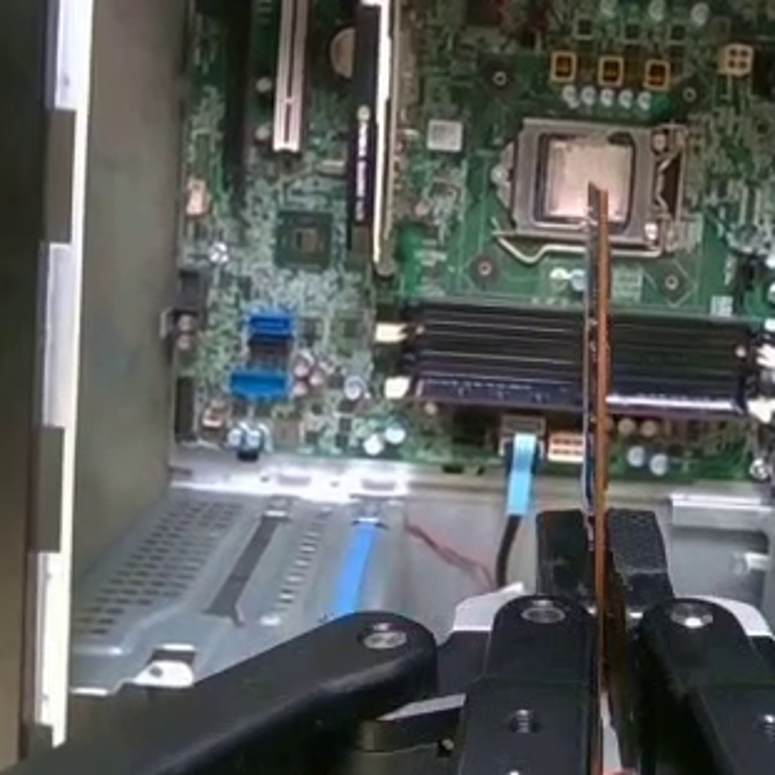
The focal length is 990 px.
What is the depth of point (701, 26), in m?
0.39
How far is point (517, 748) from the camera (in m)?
0.09
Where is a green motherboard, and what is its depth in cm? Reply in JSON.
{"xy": [621, 48], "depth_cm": 38.6}
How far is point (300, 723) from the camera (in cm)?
9.8
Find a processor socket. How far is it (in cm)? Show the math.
Location: (559, 158)
Edge pixels: (511, 176), (652, 187)
Size in pixels = sqrt((652 - 511)^2 + (187 - 176)^2) = 141 px
True size ≈ 5.6 cm
Depth = focal length * true size / size in pixels = 990 * 5.6 / 141 = 39.3 cm
